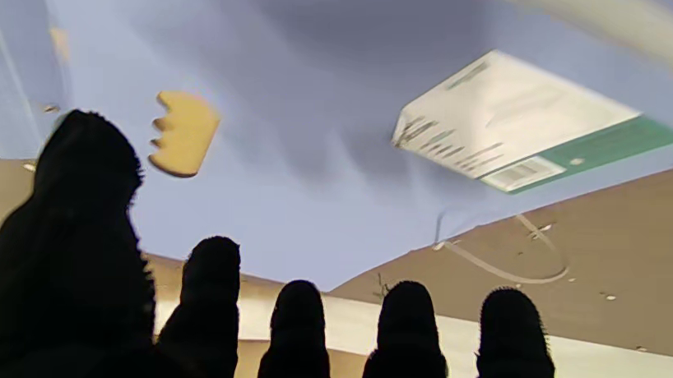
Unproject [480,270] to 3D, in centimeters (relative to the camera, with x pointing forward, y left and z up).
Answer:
(37.0, -11.2, -6.4)

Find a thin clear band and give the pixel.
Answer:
(503,260)

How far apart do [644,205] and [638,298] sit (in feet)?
0.46

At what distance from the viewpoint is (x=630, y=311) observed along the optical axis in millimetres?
370

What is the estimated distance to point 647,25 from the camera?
0.14m

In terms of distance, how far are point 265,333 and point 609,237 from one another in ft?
1.40

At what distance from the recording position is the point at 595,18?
0.473ft

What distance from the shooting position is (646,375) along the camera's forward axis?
1.444 ft

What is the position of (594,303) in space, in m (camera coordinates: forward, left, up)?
(0.372, -0.198, -0.088)

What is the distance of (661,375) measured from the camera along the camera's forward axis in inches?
17.22

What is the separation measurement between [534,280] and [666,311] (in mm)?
93

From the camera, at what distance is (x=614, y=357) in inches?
17.90

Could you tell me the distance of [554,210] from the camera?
0.856 ft

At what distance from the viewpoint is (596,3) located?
14.1 centimetres
